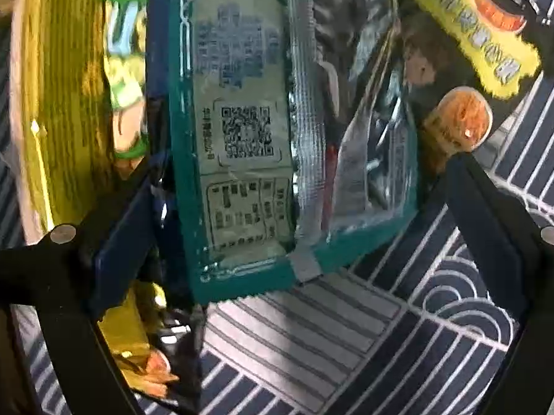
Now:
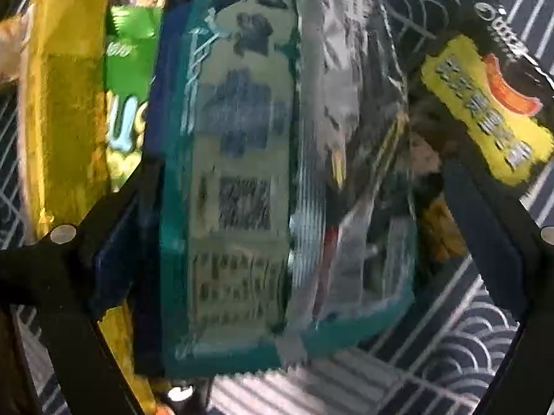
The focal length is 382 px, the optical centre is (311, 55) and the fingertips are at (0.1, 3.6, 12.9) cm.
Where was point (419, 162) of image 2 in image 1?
[415, 74]
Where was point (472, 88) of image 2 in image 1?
[460, 5]
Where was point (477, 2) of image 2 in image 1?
out of view
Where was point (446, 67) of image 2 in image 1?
out of view
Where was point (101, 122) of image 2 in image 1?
[99, 33]
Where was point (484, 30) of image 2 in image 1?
out of view
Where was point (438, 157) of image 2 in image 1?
[432, 69]
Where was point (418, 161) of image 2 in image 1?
[414, 73]
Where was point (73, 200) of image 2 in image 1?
[66, 111]
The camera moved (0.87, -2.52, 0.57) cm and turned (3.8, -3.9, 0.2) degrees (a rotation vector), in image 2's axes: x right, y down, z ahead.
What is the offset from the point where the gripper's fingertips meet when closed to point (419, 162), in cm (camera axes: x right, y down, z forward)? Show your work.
Match in image 1: (415, 74)
Lens distortion: too large to triangulate
Depth ≈ 13.6 cm
Right of the camera ≈ 4.1 cm
Down from the camera ≈ 4.0 cm
From the fingertips = (right, down, depth) − fingertips = (4.1, 4.0, 13.6) − (0.1, 3.6, 12.9) = (4.0, 0.4, 0.7) cm
Between the fingers? maybe
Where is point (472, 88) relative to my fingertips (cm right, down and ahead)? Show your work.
Match in image 1: (460, 5)
Lens distortion: too large to triangulate
Depth ≈ 13.9 cm
Right of the camera ≈ 6.2 cm
Down from the camera ≈ 1.3 cm
From the fingertips = (right, down, depth) − fingertips = (6.2, 1.3, 13.9) − (0.1, 3.6, 12.9) = (6.1, -2.3, 1.0) cm
Between the fingers? no
